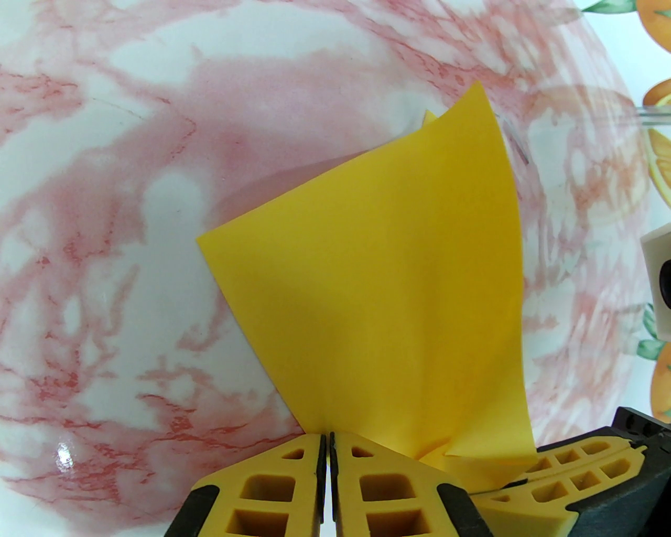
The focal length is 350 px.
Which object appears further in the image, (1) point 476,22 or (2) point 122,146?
(1) point 476,22

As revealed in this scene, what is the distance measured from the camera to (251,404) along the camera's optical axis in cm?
8.2

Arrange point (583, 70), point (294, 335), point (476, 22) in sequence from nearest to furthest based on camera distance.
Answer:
point (294, 335), point (476, 22), point (583, 70)

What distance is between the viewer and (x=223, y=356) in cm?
7.7

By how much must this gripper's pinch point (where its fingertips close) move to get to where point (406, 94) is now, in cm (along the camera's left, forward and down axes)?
(-3.0, 0.4, -9.9)

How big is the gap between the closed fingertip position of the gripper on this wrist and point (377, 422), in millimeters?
21

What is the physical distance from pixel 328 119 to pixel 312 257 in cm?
3.5

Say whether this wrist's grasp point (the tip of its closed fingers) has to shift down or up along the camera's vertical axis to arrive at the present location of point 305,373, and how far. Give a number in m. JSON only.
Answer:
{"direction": "up", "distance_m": 0.020}

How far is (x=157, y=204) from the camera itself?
2.63 inches

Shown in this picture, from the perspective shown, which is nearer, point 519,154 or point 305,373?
point 305,373

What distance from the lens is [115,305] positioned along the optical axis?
0.210 feet

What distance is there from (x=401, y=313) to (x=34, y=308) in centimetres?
9.4

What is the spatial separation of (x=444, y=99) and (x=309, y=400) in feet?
0.337

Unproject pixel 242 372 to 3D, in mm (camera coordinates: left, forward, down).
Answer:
(19, 80, 24)

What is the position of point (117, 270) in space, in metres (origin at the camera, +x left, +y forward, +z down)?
(0.043, 0.064, 0.000)

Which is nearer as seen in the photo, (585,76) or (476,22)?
(476,22)

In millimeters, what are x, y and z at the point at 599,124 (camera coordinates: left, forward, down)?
(-230, 203, -123)

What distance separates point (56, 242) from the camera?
56 millimetres

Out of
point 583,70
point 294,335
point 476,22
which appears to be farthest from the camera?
point 583,70

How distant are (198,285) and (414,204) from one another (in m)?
0.062

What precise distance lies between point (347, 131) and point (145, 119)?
5.0 cm

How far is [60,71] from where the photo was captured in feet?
0.163

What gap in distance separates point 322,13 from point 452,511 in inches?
4.86

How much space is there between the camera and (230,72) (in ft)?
0.231

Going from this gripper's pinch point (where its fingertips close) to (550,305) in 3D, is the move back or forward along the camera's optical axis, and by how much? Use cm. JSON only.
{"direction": "forward", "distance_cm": 6.4}

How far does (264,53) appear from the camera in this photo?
0.074 metres

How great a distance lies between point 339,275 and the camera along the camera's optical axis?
3.42 inches
